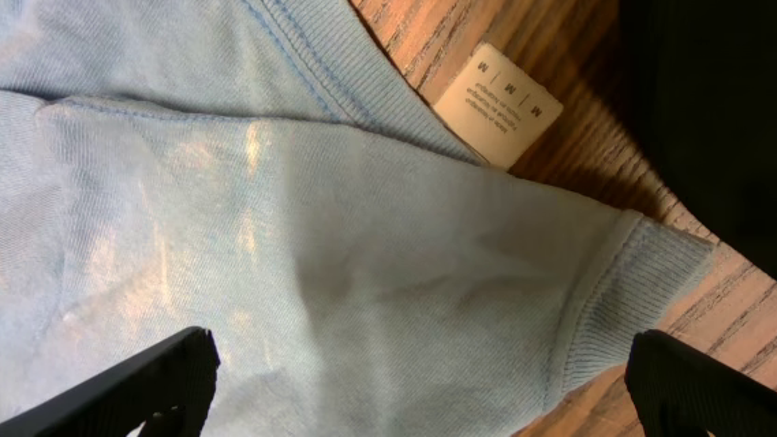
<question>Could you check if the white label is to the left or right of the cloth at (x=239, y=191) in this image?</question>
<answer>right</answer>
<question>In the wrist camera image, which vertical direction is the white label from the cloth at (x=239, y=191)? Reply with down or up.</question>
<answer>up</answer>
